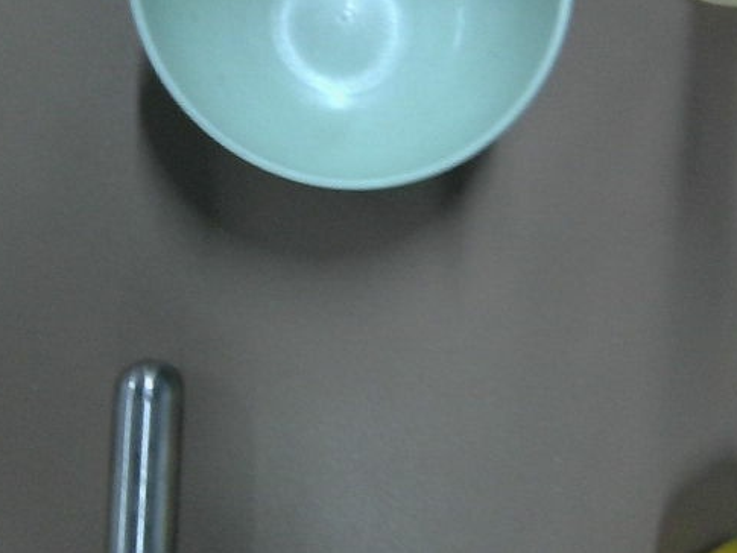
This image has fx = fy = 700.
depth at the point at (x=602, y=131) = 11 inches
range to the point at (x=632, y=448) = 11 inches
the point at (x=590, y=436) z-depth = 11 inches
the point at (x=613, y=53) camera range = 11 inches
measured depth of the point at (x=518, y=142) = 11 inches
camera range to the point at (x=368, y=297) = 11 inches
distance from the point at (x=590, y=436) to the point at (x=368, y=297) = 4 inches
